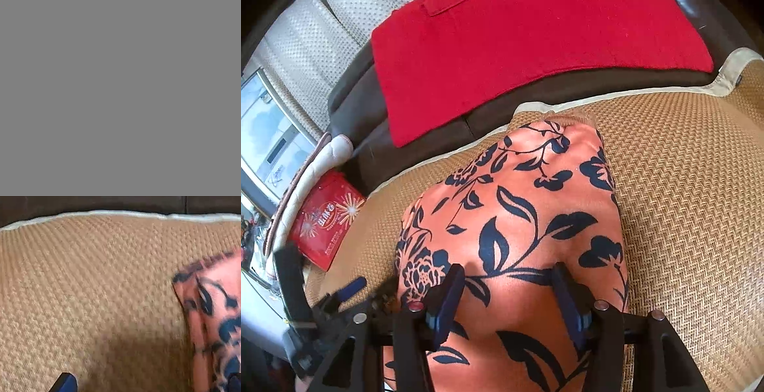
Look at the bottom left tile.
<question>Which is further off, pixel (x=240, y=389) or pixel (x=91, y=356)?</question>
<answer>Pixel (x=91, y=356)</answer>
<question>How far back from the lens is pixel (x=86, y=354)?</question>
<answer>0.219 metres</answer>
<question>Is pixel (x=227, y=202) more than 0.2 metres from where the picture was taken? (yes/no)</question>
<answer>Yes</answer>
